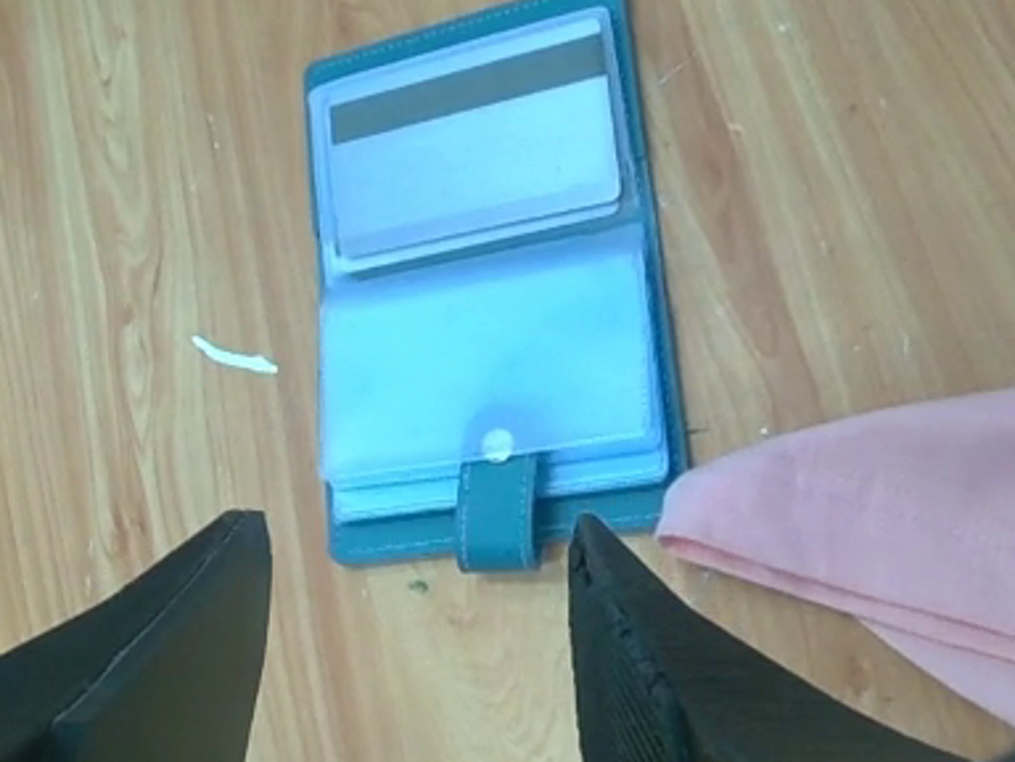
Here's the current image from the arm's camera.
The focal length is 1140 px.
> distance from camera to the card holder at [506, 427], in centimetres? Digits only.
30.2
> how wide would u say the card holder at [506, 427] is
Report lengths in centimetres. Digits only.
9.9
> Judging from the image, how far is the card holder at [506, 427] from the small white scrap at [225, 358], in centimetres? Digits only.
10.4
